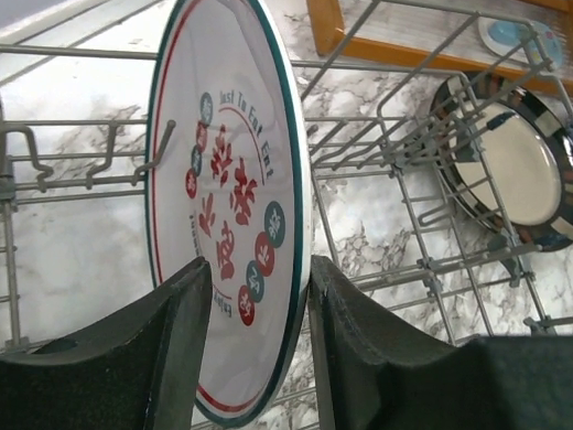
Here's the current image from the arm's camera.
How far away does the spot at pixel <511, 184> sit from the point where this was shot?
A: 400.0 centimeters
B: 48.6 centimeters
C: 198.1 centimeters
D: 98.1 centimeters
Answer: B
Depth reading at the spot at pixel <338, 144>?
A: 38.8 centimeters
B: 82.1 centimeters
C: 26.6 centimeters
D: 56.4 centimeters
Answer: A
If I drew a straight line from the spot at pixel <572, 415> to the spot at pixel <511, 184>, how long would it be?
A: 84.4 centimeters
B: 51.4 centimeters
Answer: B
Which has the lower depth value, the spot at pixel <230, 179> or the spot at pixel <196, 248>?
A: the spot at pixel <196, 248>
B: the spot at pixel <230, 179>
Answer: B
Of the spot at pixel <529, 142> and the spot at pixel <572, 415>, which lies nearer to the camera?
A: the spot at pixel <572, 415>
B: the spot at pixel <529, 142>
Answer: A
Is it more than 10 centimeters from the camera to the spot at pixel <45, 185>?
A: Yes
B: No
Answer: A
